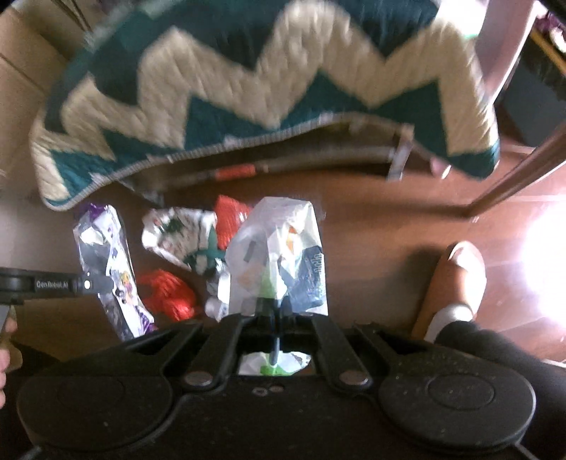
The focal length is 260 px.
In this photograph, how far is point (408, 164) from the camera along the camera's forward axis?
0.511 meters

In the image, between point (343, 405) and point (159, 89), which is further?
point (159, 89)

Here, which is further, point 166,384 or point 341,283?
point 341,283

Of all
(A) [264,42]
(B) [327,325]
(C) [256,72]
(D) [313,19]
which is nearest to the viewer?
(B) [327,325]

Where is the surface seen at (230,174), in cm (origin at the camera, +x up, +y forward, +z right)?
(12.9, 50.0, -9.4)

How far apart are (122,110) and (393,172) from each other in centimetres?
48.9

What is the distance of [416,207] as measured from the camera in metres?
0.491

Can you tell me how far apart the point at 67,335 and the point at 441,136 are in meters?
1.100

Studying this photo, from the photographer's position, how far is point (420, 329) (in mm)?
409

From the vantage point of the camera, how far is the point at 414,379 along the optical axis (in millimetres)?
52

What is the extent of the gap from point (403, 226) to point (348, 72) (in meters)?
0.342

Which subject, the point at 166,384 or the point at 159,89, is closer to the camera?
the point at 166,384

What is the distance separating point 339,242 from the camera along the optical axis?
0.510 m

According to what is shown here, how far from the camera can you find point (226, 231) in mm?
545

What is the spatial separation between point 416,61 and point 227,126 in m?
0.251

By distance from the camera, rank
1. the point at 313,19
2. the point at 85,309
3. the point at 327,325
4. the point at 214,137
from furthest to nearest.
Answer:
the point at 85,309
the point at 214,137
the point at 313,19
the point at 327,325

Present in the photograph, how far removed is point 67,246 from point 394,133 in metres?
1.022

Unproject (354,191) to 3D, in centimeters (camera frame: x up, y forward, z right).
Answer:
(10.0, 52.4, 15.8)

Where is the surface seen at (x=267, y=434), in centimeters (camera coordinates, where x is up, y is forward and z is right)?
(-3.7, 4.0, -0.2)

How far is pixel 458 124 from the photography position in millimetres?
254

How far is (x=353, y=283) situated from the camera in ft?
1.595

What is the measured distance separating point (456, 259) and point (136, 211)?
2.508 feet

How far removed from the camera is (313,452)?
0.036m
